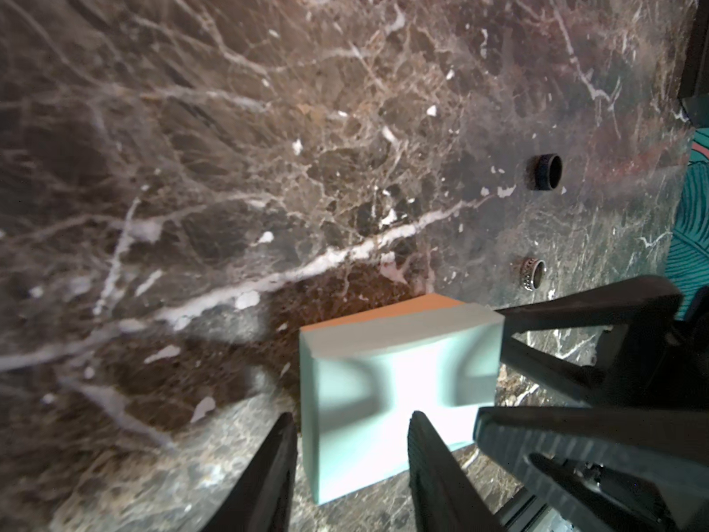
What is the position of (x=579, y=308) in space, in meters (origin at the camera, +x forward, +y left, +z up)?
(0.133, -0.099, -0.017)

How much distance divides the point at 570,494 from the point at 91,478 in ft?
0.47

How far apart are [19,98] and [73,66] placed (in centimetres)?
1.3

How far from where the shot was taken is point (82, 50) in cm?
6.7

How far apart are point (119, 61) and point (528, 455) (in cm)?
15.9

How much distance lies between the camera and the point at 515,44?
0.544 ft

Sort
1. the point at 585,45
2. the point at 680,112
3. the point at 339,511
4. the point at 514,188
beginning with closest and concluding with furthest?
1. the point at 339,511
2. the point at 514,188
3. the point at 585,45
4. the point at 680,112

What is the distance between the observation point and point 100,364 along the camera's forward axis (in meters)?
0.08

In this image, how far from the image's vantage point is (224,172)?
0.09 m

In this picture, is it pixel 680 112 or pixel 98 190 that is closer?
pixel 98 190

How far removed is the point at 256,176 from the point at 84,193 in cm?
4.4

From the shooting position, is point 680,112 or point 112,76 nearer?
point 112,76

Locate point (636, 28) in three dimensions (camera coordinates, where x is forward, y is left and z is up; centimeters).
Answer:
(26.9, -25.5, 20.1)

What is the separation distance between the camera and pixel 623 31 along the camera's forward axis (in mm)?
252

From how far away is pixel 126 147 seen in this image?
76 millimetres

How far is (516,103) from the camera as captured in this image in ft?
0.58

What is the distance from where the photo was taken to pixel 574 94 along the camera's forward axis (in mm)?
218
